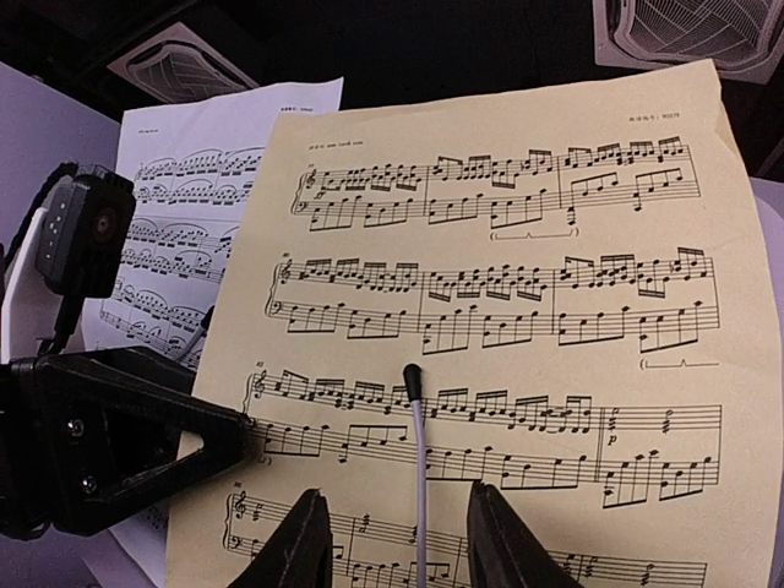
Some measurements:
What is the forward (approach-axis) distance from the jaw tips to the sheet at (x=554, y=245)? about 7.8cm
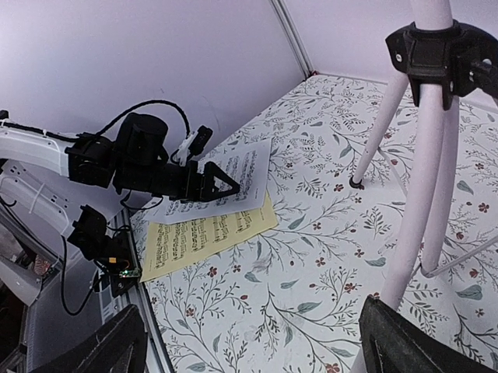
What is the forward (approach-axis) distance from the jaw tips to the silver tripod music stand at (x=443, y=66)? about 2.7cm
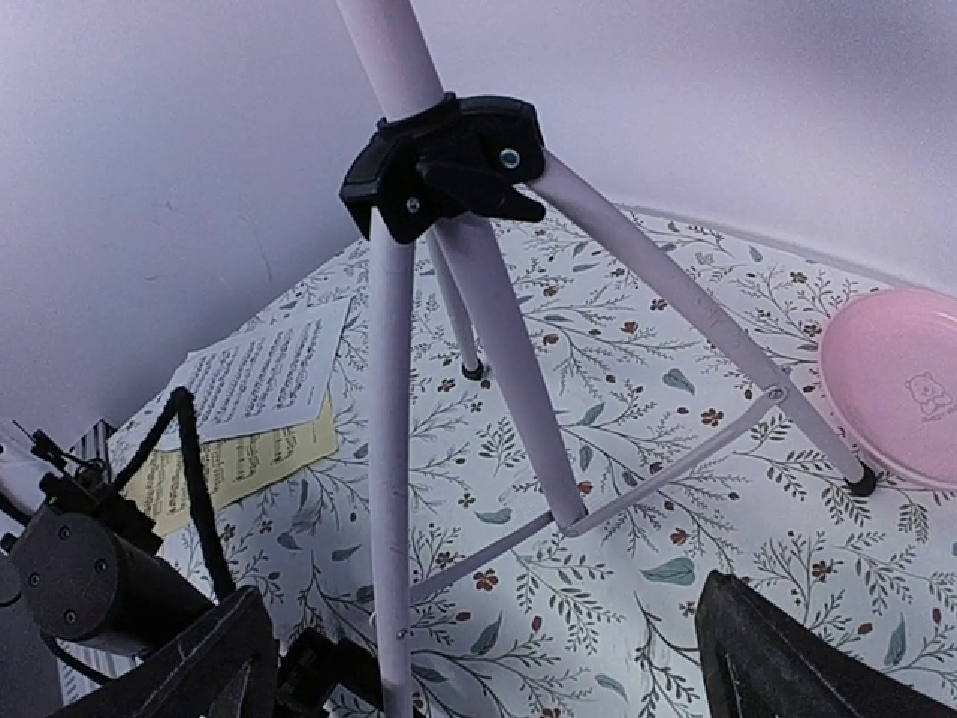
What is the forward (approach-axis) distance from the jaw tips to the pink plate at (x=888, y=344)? about 23.2cm
